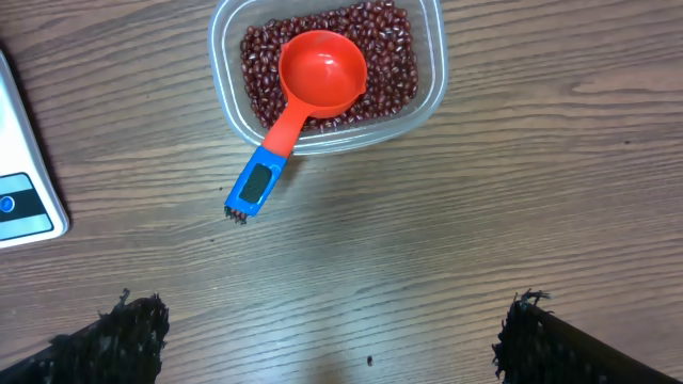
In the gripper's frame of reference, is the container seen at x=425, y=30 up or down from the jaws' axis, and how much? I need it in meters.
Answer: The gripper's vertical error to the container seen at x=425, y=30, expressed in its own frame, is 0.073 meters up.
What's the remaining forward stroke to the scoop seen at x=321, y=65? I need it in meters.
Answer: Approx. 0.213 meters.
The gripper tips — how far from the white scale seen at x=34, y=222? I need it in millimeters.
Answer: Approximately 339 millimeters.
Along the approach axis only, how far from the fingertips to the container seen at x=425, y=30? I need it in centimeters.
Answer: 19.8 centimeters ahead.
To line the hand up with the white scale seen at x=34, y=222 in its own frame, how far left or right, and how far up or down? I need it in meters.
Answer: Move 0.269 meters to the left and 0.080 meters down.
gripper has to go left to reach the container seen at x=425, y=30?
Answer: No.
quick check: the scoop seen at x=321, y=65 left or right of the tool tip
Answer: From what I can see, left.
